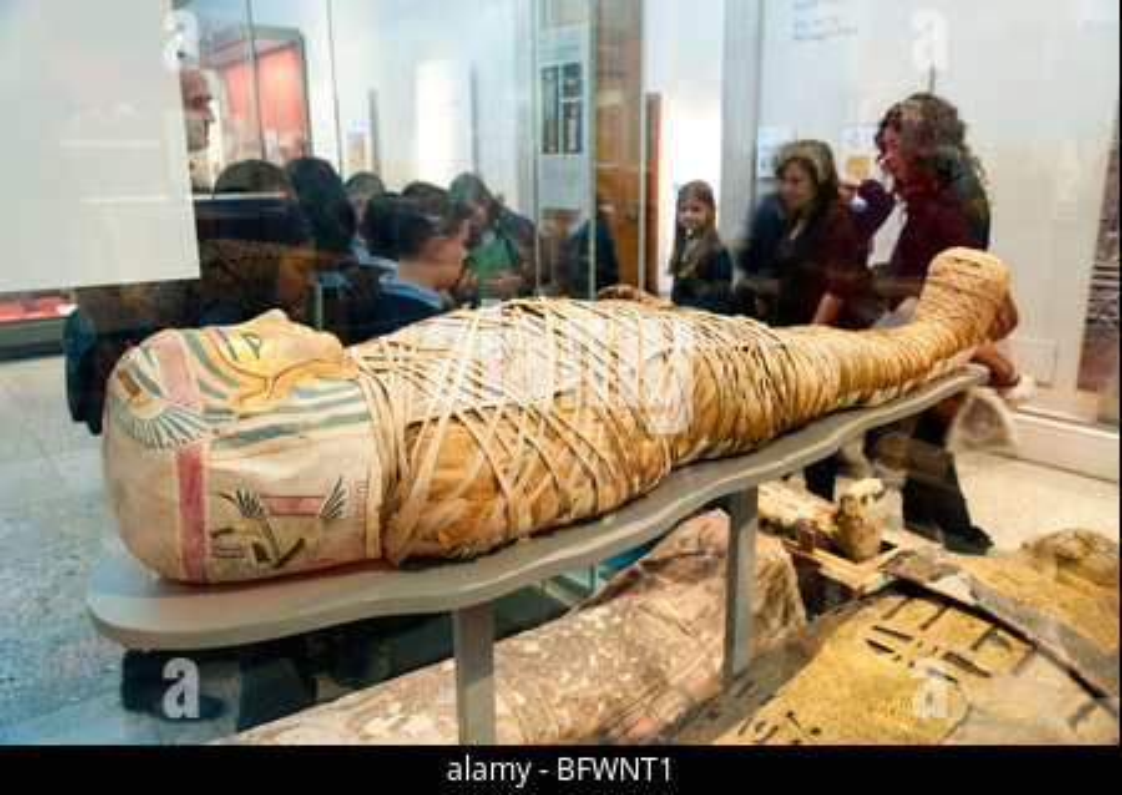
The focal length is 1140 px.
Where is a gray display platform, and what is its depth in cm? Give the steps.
Position in the image: (489, 574)
Edge pixels: (108, 634), (983, 380)
Span in the image = sqrt((983 - 108)**2 + (634 - 380)**2) = 911 px
Real span ~ 139.6 cm
Distance = focal length * real span / span in the image = 1140 * 139.6 / 911 = 174.7 cm
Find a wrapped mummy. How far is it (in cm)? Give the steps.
Position in the image: (477, 422)
Edge pixels: (110, 482), (986, 325)
Span in the image = sqrt((986 - 110)**2 + (482 - 325)**2) = 890 px
Real span ~ 138.4 cm
Distance = focal length * real span / span in the image = 1140 * 138.4 / 890 = 177.3 cm
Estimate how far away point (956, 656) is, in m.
2.266
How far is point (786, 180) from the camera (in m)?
2.667
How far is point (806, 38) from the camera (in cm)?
258.8
